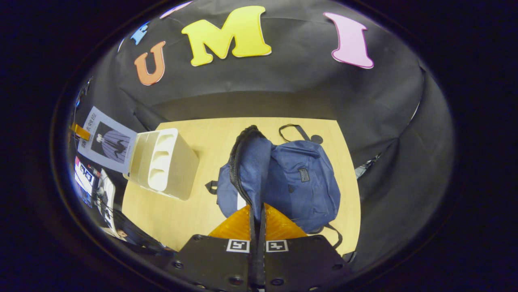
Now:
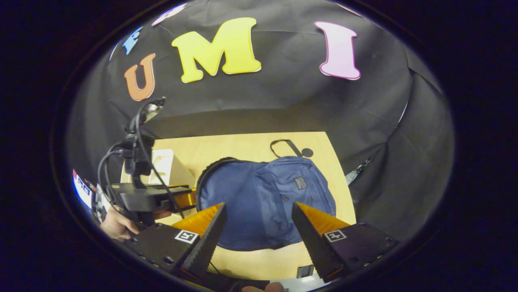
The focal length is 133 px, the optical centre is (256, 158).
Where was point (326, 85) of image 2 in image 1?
[339, 72]
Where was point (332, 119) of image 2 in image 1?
[344, 108]
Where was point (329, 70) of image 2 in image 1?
[341, 57]
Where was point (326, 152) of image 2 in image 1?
[337, 141]
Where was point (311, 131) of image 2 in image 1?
[322, 118]
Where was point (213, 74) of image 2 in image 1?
[223, 57]
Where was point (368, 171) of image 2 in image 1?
[377, 167]
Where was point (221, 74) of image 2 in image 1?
[231, 57]
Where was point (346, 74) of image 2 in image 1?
[359, 63]
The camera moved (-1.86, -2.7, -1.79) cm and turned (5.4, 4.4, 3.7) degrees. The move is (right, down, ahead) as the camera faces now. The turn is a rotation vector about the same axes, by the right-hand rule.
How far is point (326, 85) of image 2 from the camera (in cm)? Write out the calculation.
In image 1: (339, 72)
Lens distortion: too large to triangulate
Estimated depth ≈ 42.4 cm
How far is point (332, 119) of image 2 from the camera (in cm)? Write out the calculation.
In image 1: (344, 108)
Lens distortion: too large to triangulate
Estimated depth ≈ 57.3 cm
